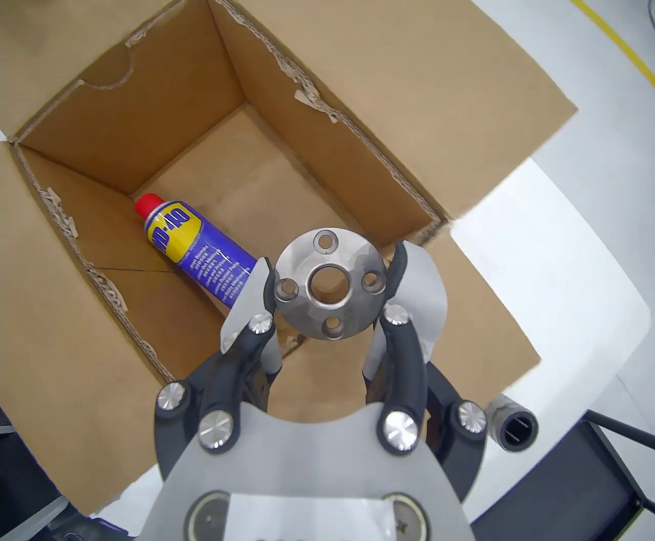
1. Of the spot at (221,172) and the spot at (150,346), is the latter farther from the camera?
no
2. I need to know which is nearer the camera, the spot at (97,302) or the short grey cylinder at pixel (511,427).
I'd say the spot at (97,302).
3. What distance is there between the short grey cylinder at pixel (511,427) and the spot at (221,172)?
Best guess: 0.489 m.
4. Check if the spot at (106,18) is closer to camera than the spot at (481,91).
no
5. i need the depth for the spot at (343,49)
0.176 m from the camera.
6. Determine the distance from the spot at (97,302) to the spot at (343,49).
roughly 0.263 m
